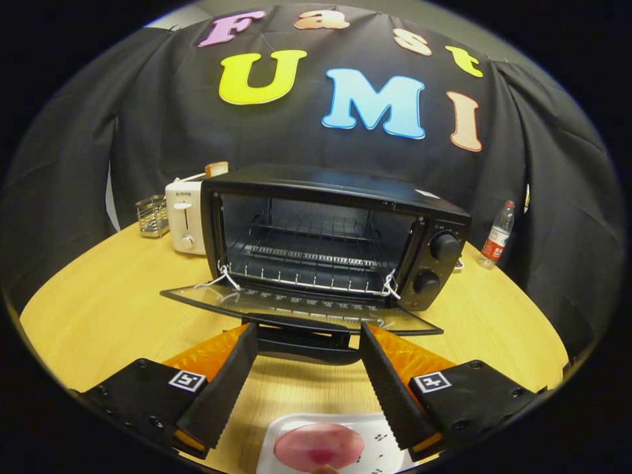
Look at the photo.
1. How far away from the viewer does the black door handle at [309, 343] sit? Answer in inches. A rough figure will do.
5 in
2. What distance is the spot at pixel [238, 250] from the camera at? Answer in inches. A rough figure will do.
12 in
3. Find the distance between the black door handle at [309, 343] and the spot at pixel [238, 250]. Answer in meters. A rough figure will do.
0.21 m
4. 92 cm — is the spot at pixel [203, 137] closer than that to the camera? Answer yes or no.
Yes
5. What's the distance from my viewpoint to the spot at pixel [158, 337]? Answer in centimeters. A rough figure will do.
19 cm
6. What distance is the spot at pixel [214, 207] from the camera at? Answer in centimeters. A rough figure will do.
22 cm
